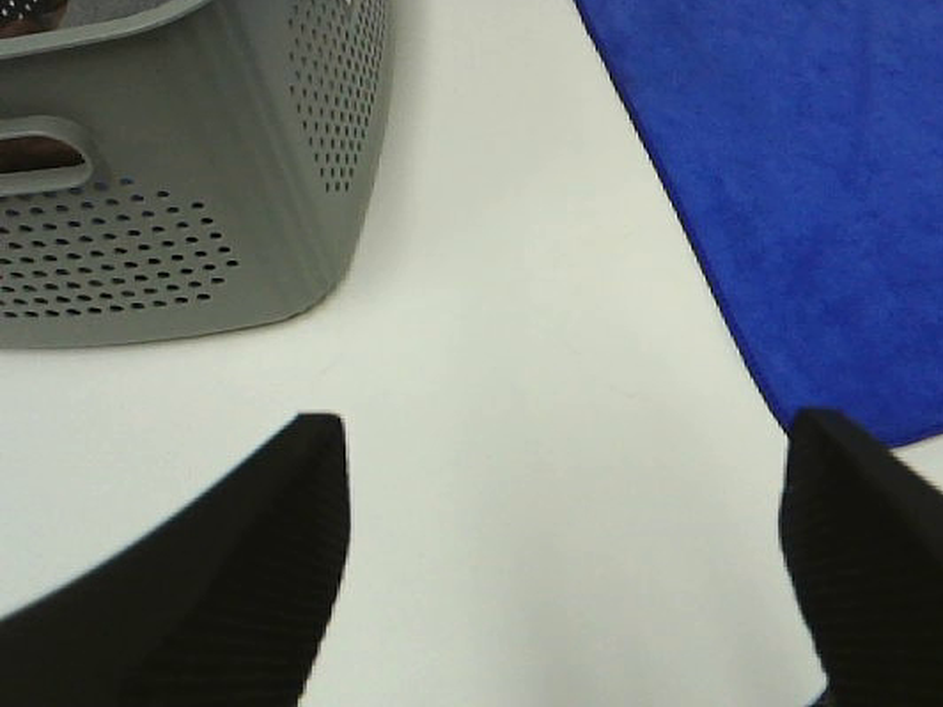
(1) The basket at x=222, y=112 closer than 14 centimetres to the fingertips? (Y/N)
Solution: N
